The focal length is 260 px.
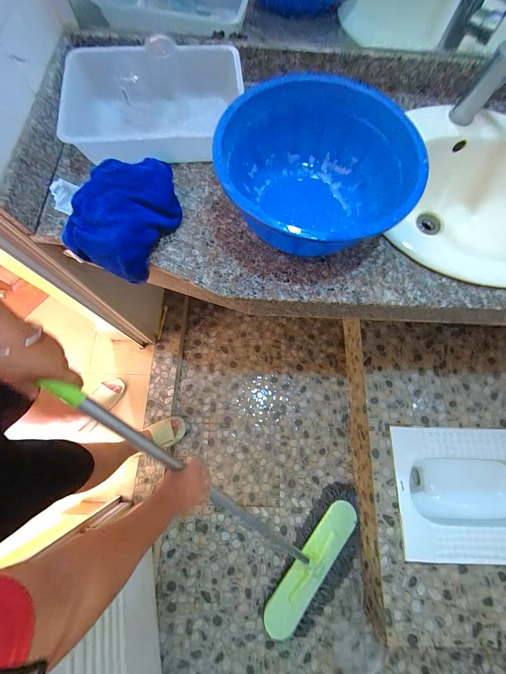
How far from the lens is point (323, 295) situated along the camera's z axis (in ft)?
1.435

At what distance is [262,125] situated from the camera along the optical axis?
43.0 cm

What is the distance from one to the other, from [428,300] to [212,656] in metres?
1.281

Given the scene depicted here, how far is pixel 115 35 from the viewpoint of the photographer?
48.2cm

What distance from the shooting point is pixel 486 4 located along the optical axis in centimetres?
53.8

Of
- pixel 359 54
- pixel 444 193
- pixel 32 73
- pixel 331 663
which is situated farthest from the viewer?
pixel 331 663

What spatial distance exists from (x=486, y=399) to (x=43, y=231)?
4.570 ft

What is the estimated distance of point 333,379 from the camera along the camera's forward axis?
110.8 centimetres

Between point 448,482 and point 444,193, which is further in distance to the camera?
point 448,482

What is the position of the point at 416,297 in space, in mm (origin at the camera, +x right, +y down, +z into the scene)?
(283, -68, 442)

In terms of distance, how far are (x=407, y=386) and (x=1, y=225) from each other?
1180 millimetres

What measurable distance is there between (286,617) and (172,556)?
1.409ft

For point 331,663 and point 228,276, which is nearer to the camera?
point 228,276

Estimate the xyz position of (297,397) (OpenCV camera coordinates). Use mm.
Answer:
(190, 259, 1104)

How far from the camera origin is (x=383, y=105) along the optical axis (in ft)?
1.367

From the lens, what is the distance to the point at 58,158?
0.474m

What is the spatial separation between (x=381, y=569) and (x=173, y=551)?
27.46 inches

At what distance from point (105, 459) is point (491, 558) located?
1.239 m

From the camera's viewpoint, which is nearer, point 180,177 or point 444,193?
point 180,177

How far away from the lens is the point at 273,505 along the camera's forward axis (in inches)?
38.45

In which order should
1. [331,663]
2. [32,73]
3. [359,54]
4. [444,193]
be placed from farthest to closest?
[331,663]
[444,193]
[359,54]
[32,73]

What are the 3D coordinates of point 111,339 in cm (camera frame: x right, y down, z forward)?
(-58.2, 1.2, 105.2)

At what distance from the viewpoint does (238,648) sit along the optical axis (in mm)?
858
